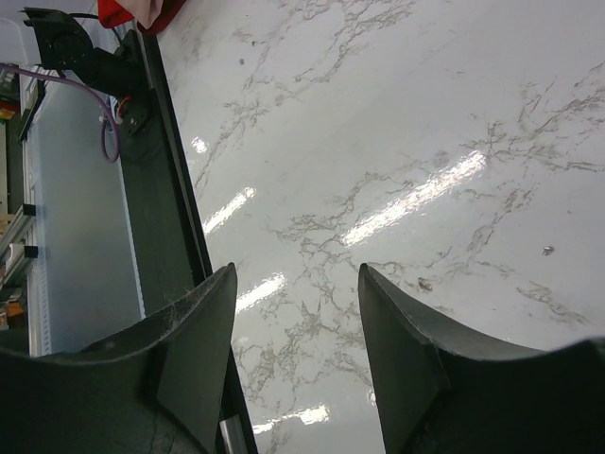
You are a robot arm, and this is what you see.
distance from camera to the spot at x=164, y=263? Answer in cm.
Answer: Looks like 49.9 centimetres.
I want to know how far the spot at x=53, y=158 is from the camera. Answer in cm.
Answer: The camera is 81.6 centimetres from the spot at x=53, y=158.
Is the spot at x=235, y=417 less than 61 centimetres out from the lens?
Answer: Yep
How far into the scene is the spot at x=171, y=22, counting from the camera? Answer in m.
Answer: Around 0.567 metres.
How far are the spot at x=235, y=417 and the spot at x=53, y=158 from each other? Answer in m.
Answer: Just about 0.734 metres.
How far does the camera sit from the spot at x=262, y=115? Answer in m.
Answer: Close to 0.414 metres.
